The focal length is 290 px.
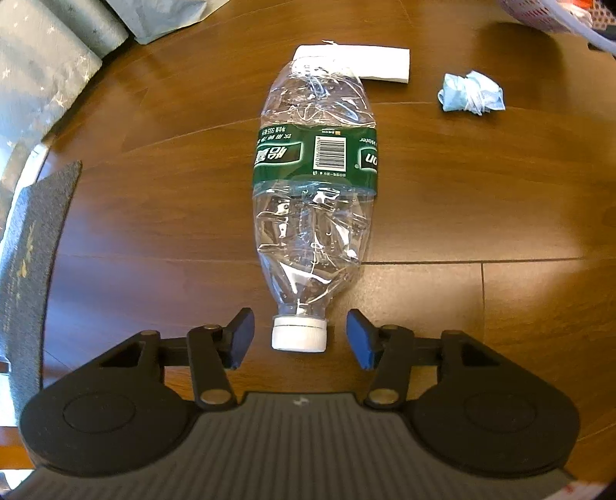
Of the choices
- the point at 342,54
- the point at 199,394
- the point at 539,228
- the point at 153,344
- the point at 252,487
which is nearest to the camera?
the point at 252,487

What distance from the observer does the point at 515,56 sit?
0.715ft

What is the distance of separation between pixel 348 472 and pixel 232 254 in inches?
8.06

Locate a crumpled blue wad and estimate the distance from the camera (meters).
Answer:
(471,96), 0.196 meters

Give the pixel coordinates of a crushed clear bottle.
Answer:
[316, 162]

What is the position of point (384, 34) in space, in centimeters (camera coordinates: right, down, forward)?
(9.4, -26.1, 27.2)

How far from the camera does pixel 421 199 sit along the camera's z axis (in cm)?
20.4

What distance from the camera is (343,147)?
0.208 m

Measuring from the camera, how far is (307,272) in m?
0.183

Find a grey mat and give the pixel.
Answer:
(34, 239)

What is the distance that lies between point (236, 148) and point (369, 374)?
23.0 cm

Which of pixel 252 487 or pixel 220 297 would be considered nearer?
pixel 252 487

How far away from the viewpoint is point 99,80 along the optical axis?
494 mm

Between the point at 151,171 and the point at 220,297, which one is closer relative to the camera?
the point at 220,297

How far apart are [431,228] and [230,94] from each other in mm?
267

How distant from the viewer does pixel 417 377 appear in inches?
6.37

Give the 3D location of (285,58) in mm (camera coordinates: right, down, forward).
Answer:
(-26, -233, 298)

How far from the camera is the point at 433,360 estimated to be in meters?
0.089

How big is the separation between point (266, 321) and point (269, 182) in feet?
0.332

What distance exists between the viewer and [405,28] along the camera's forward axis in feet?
0.883

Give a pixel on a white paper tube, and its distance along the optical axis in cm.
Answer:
(369, 64), 22.9 cm
